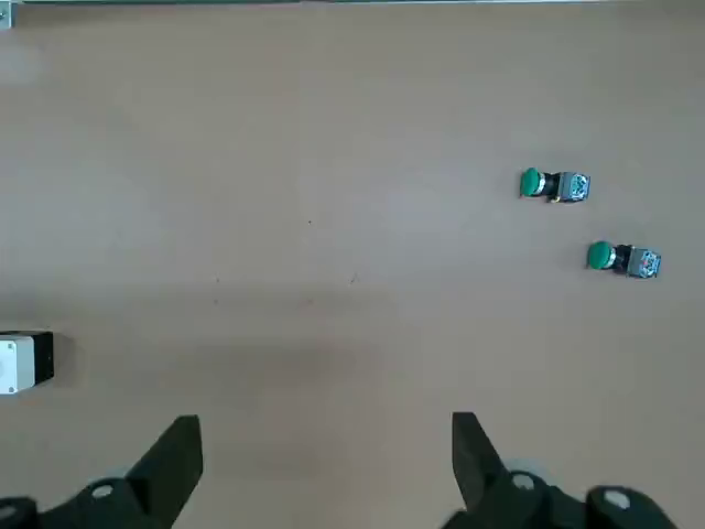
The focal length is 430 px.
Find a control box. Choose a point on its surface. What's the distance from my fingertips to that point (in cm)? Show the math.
Where the fingertips would meet: pixel (330, 415), depth ≈ 15.6 cm
Control box: pixel (23, 362), depth ≈ 57.0 cm
Forward = object depth - fingertip depth = 57.0 - 15.6 = 41.4 cm
Right of the fingertips ≈ -43.6 cm
Down from the fingertips ≈ 7.4 cm
Total distance = sqrt(forward^2 + right^2 + down^2) = sqrt(41.4^2 + (-43.6)^2 + 7.4^2) = 60.6 cm
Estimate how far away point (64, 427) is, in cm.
62.6
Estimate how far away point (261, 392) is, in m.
0.607
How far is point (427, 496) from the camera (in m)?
0.601
